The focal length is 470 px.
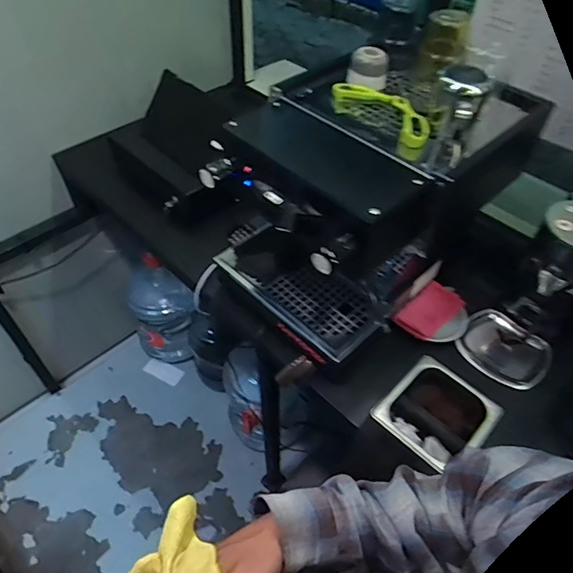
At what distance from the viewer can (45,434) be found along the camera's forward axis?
1727 millimetres

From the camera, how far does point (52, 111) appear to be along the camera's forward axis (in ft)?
4.83

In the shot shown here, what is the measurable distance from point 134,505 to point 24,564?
355 mm

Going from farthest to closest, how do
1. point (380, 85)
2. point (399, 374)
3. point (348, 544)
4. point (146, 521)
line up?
point (146, 521)
point (399, 374)
point (380, 85)
point (348, 544)

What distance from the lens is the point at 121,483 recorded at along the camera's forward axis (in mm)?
1623

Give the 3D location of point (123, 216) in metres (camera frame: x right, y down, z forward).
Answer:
(-0.386, -0.167, 1.110)

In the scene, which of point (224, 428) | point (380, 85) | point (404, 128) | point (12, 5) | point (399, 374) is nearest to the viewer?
point (404, 128)

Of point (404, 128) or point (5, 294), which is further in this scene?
point (5, 294)

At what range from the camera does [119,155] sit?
1151 mm

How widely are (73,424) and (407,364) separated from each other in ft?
4.55

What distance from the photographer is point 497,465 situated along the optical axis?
0.47 metres

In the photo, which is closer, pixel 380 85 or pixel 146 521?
pixel 380 85

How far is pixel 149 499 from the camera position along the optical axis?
5.202 feet

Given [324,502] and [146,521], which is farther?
[146,521]

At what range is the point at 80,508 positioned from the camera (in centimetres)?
157.8

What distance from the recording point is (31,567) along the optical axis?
4.802 ft

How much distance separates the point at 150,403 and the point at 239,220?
1054 mm

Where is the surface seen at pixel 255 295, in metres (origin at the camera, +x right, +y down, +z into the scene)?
(-0.059, 0.017, 0.880)

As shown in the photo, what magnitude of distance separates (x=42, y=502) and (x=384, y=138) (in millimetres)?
1628

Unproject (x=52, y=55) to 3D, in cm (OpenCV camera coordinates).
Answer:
(-69.3, -68.6, 139.0)

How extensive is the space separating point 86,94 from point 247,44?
1.713 ft

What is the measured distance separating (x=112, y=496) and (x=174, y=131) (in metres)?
1.24

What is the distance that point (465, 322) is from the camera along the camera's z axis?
36.99 inches
